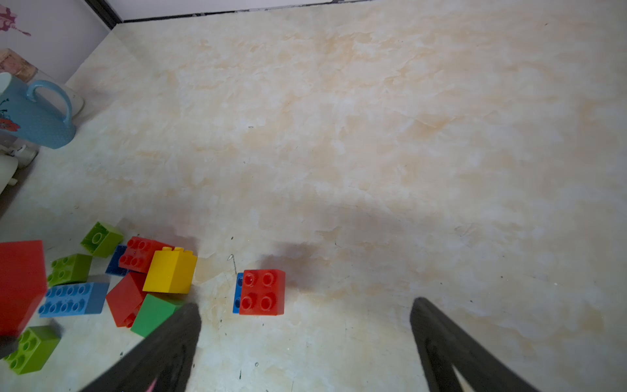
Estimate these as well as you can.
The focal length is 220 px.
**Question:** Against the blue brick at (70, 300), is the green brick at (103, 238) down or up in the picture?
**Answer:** up

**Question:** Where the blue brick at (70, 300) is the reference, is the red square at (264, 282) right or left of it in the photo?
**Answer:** right

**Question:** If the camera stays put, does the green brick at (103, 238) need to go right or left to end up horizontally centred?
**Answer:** right

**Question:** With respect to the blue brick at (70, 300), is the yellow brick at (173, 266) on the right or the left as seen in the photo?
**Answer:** right

